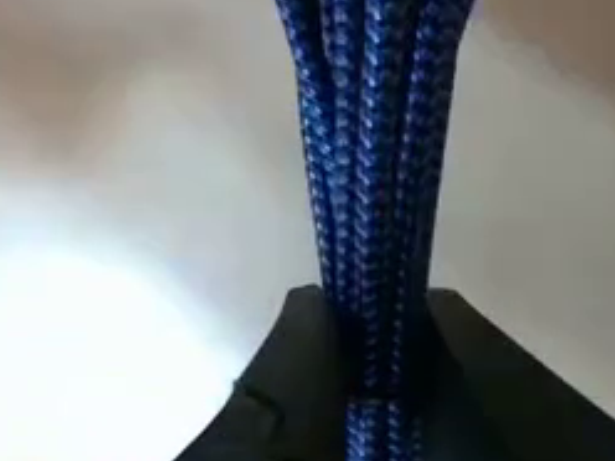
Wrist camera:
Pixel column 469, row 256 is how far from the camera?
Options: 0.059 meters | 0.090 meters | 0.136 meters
0.136 meters
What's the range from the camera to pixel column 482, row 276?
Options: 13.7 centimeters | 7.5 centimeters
13.7 centimeters
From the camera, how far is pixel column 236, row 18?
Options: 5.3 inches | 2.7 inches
5.3 inches
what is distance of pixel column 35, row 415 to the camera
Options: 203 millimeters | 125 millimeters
203 millimeters
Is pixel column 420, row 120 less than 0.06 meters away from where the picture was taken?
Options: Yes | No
No
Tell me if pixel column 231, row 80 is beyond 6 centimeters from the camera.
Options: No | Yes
Yes
